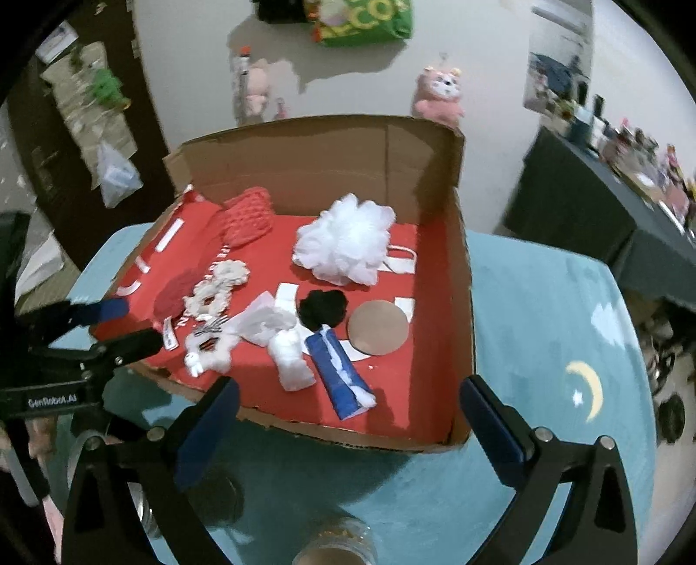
- Of the two, point (316, 523) and point (473, 119), which one is farther back?
- Point (473, 119)
- Work out how far point (312, 110) is from the camera's viewpoint. [mm]
- About 880 millimetres
- How much more distant than point (417, 480) is point (209, 360)? [mm]
- About 49 millimetres
